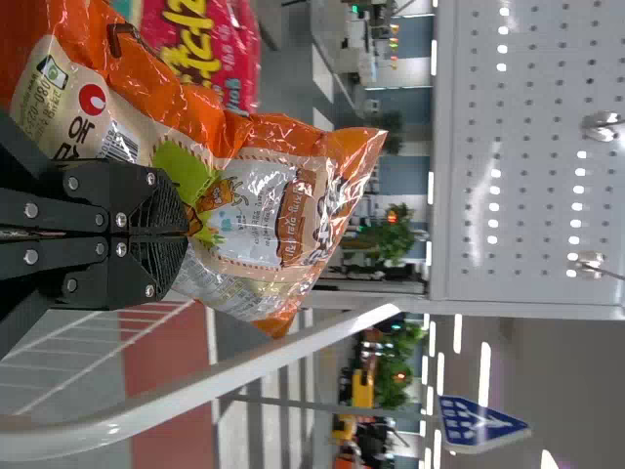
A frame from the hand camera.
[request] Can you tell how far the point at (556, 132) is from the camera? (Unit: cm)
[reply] 34.8 cm.
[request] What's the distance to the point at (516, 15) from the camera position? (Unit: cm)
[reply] 34.0 cm.
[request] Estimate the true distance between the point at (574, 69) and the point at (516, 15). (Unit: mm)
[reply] 71 mm.
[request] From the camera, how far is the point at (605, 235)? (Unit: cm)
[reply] 35.3 cm.
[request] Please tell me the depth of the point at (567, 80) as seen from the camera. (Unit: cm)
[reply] 34.1 cm.
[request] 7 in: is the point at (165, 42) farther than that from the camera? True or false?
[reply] True.
